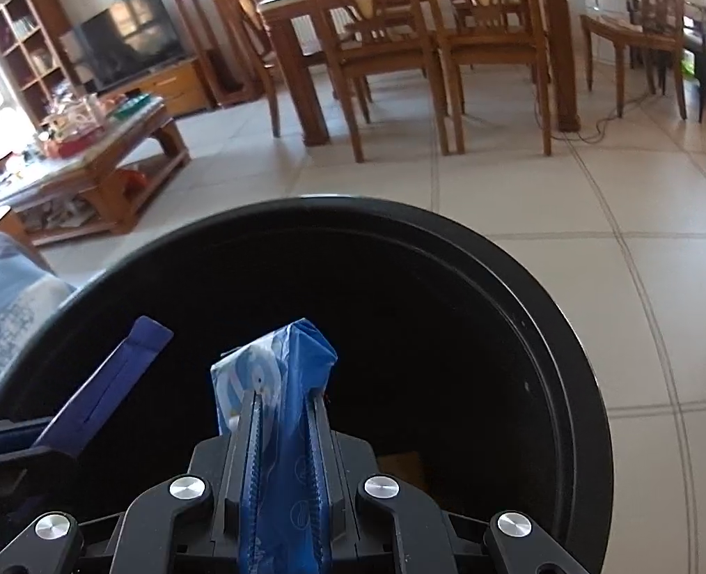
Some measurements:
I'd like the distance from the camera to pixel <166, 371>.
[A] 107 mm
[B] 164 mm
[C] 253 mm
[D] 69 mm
[C] 253 mm
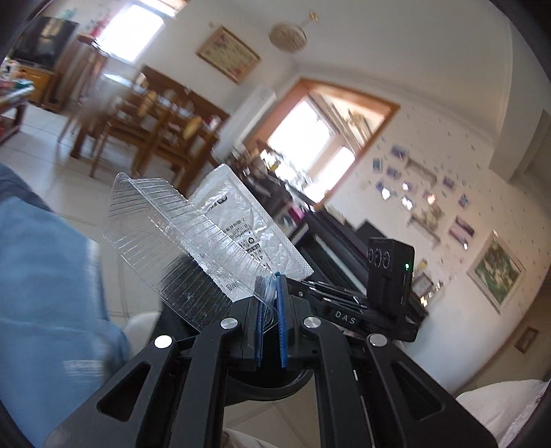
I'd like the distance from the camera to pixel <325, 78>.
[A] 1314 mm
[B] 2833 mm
[B] 2833 mm
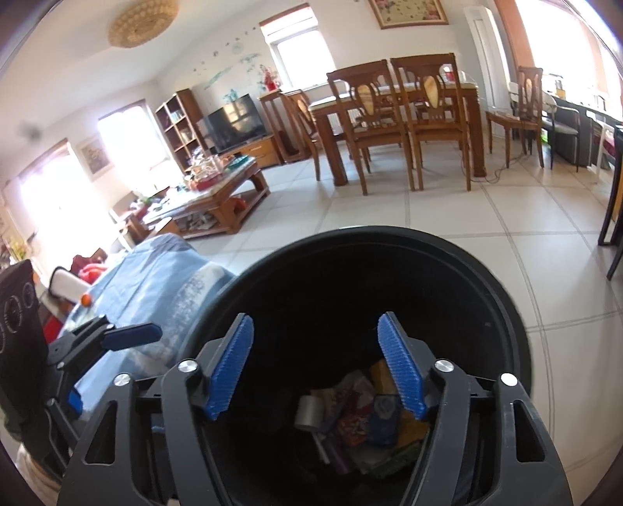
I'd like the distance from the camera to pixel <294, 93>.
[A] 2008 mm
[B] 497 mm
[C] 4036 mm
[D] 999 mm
[A] 2008 mm
